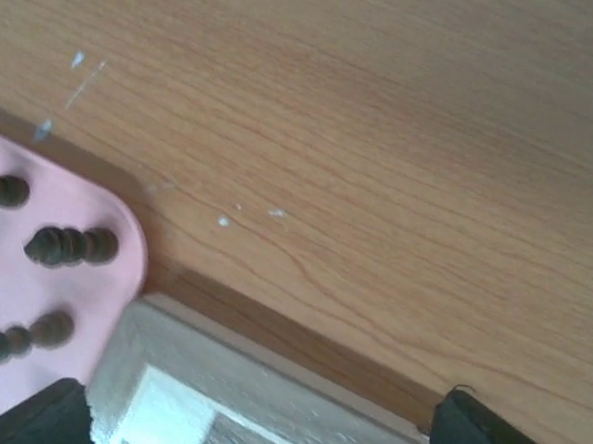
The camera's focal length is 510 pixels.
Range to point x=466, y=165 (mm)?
218 mm
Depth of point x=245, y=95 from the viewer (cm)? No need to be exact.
23 cm
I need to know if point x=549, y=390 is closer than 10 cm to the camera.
no
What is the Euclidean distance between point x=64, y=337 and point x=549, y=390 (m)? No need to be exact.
0.21 m
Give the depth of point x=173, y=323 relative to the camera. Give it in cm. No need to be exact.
20 cm
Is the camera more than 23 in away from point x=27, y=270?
no
